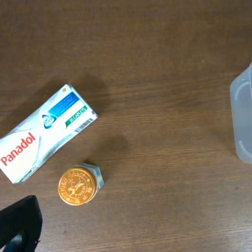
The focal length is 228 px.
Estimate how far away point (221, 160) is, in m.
0.295
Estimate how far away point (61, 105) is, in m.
0.257
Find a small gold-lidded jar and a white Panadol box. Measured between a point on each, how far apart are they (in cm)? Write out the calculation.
Small gold-lidded jar: at (77, 184), depth ≈ 23.4 cm
White Panadol box: at (40, 133), depth ≈ 25.4 cm
Gap across the image ≈ 7.2 cm
Depth gap = 25.4 - 23.4 = 2.0 cm
Straight-line distance = sqrt(gap across the image^2 + depth gap^2) = sqrt(7.2^2 + 2.0^2) = 7.5 cm
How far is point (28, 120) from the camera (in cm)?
25.7
